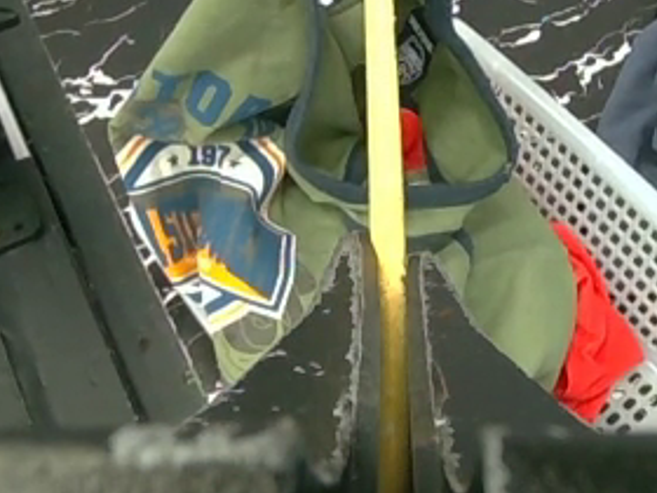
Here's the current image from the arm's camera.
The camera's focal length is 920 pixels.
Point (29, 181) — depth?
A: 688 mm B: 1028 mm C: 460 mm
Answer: A
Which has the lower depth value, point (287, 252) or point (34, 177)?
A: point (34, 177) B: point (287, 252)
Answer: B
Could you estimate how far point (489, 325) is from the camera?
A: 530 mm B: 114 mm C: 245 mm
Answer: A
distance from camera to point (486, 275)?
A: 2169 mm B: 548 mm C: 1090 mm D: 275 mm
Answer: B
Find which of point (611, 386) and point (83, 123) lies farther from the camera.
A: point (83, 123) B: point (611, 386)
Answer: A
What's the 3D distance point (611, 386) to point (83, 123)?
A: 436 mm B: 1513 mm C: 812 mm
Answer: A
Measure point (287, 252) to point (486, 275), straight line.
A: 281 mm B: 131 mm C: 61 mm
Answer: B
